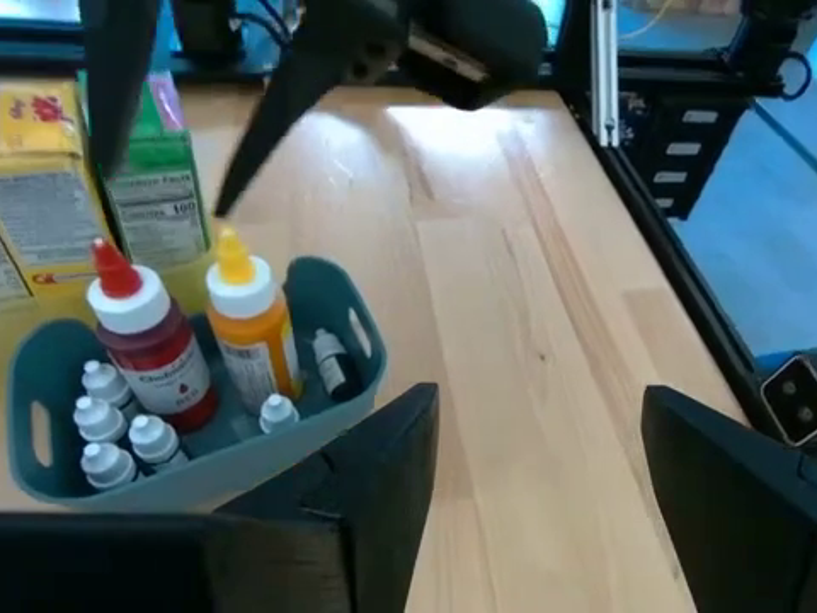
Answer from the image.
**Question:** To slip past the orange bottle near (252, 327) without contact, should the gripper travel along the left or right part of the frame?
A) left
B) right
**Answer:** B

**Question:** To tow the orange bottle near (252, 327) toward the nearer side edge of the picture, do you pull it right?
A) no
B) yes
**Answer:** A

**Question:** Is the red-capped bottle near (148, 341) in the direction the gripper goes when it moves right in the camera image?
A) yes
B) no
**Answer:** B

